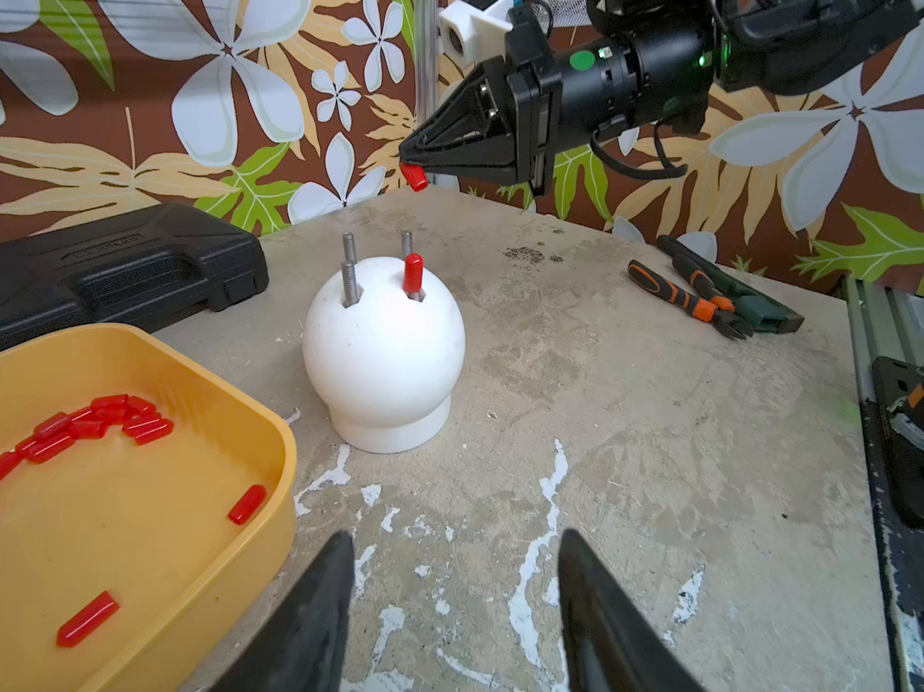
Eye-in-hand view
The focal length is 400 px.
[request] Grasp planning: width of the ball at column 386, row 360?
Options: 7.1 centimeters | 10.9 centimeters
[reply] 10.9 centimeters
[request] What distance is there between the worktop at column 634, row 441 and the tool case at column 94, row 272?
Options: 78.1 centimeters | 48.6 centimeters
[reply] 48.6 centimeters
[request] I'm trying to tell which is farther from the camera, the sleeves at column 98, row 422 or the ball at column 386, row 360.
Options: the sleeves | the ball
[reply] the sleeves
